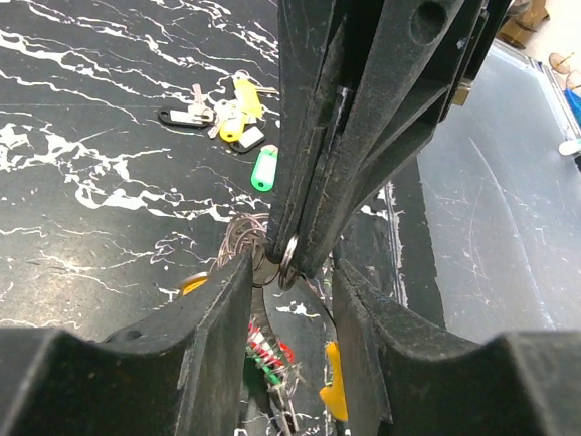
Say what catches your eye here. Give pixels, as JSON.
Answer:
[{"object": "yellow key", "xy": [337, 383]}, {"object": "keyring", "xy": [289, 258]}]

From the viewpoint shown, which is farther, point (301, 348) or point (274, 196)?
point (301, 348)

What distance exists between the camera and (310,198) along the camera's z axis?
11.7 centimetres

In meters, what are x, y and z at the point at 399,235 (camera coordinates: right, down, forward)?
(0.118, 0.019, 0.425)

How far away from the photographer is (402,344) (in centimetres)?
6.9

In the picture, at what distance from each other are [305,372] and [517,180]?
474 millimetres

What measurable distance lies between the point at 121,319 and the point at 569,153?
2.553 feet

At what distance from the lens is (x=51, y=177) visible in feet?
0.98

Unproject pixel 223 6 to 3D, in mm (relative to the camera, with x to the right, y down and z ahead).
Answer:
(-85, -268, 495)

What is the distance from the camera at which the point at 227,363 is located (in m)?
0.10

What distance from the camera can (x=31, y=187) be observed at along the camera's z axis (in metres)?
0.29

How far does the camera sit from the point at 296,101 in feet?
0.36

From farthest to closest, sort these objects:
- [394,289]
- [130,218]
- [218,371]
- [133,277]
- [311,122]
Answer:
[394,289] → [130,218] → [133,277] → [311,122] → [218,371]

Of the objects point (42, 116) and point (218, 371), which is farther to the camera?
point (42, 116)

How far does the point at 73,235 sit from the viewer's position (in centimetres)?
28.6

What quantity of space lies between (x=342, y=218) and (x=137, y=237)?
0.22 metres

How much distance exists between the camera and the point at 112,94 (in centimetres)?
35.9

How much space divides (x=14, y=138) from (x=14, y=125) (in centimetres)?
1.3
